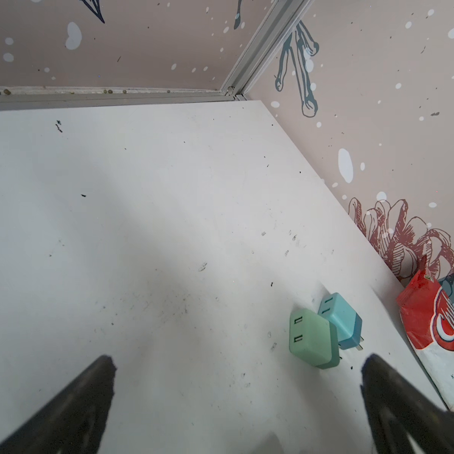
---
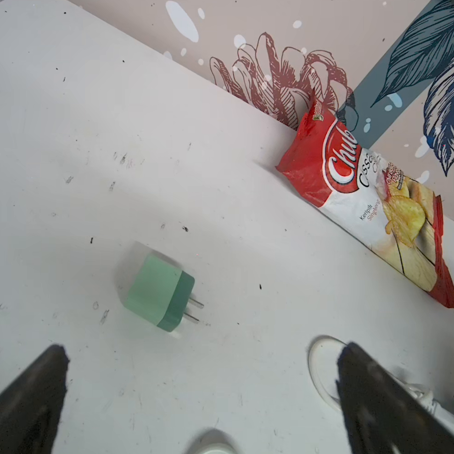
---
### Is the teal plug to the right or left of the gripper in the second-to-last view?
right

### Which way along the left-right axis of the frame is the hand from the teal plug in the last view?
right

